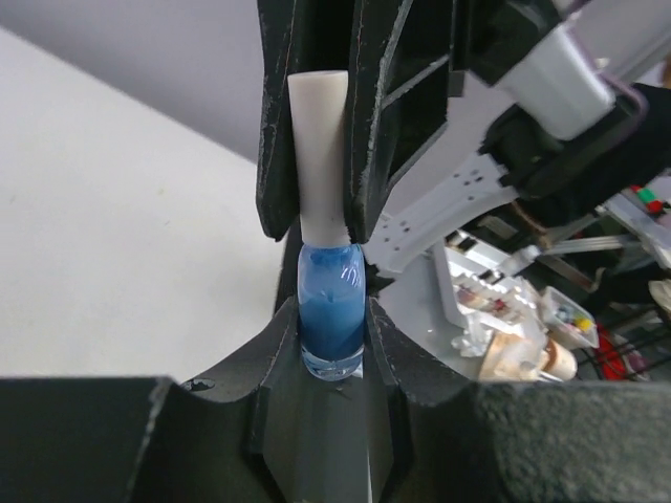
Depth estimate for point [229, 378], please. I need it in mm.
Maybe 78 millimetres.
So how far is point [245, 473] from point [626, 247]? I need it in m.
Around 3.716 metres.
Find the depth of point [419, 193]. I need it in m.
0.873 metres.
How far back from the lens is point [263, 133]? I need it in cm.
Somewhere near 10.8 centimetres.
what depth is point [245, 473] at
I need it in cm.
It's about 6.2 centimetres away.
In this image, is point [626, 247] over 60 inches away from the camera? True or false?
True.
